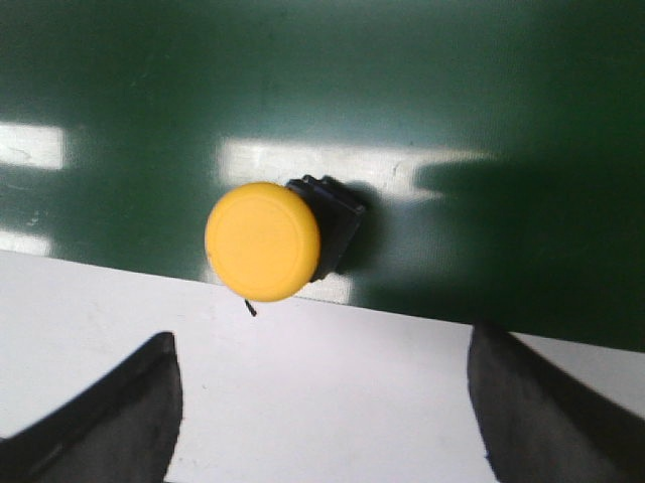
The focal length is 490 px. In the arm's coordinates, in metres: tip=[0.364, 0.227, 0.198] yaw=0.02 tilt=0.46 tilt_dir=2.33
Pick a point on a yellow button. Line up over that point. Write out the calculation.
Yellow button: at (263, 235)
Where the gripper would land: (406, 296)
Error right in the image ≈ -0.028 m
Error up in the image ≈ 0.031 m
Image right, in the arm's axes = (cos(yaw), sin(yaw)) = (cos(0.02), sin(0.02)) = (1.000, 0.020)
Image up, in the arm's axes = (-sin(yaw), cos(yaw)) = (-0.020, 1.000)
Move = error right · image right + error up · image up = -0.028 · (1.000, 0.020) + 0.031 · (-0.020, 1.000) = (-0.029, 0.030) m
New position = tip + move = (0.364, 0.227) + (-0.029, 0.030) = (0.335, 0.257) m
Length of the move = √((-0.029)² + 0.030²) = 0.042 m
Lined up before moving (within 0.02 m)? 0.042 ≥ 0.02, so no
